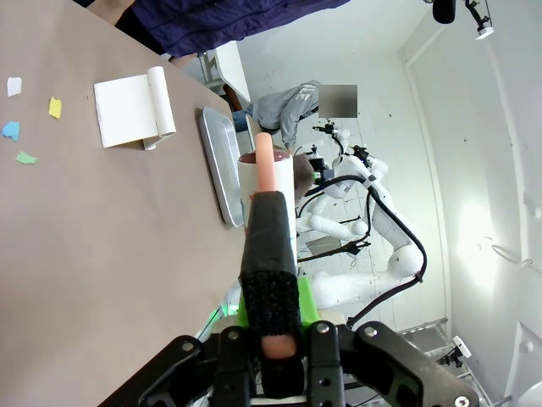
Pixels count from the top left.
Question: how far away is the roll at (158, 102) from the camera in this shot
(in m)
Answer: 0.409 m

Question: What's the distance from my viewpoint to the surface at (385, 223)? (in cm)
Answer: 106.7 cm

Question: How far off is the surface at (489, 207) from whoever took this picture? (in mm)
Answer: 2392 mm

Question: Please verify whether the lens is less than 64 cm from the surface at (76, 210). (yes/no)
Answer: yes

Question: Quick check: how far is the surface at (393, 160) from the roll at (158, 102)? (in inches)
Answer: 149.1 in

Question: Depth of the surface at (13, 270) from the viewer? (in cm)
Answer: 20.8 cm

